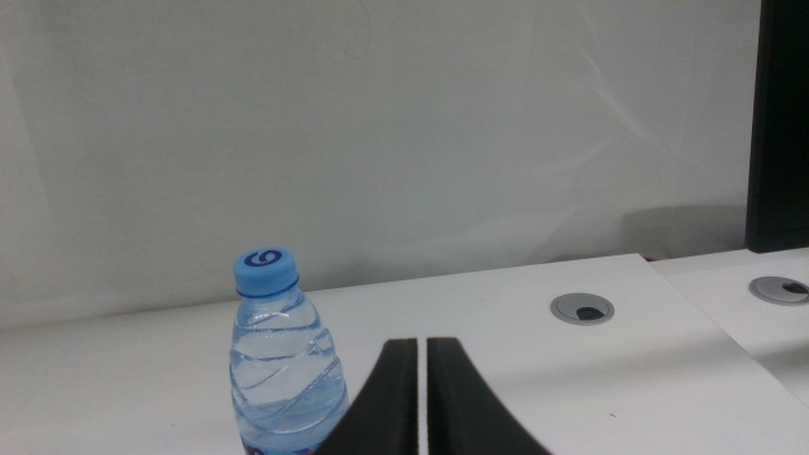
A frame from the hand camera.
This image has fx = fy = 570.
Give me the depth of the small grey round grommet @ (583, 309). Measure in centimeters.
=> Close to 53.3 cm.
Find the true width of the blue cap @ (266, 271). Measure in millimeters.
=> The blue cap @ (266, 271): about 29 mm.
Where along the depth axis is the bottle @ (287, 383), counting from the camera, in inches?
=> The camera is 11.3 in from the bottle @ (287, 383).
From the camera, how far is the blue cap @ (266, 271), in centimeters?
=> Approximately 27.5 cm.
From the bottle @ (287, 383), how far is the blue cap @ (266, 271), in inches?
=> Roughly 2.3 in.
